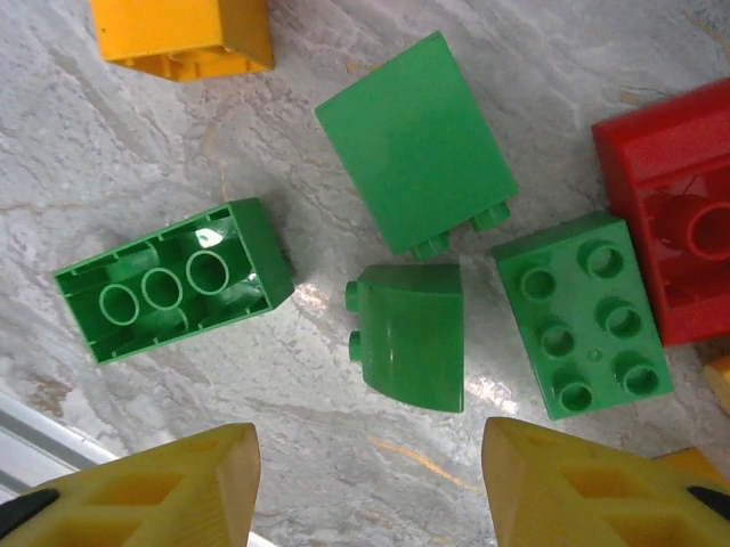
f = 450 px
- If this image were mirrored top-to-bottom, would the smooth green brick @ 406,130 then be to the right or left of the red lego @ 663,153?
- Left.
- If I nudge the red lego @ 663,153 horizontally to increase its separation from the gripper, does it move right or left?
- Right.
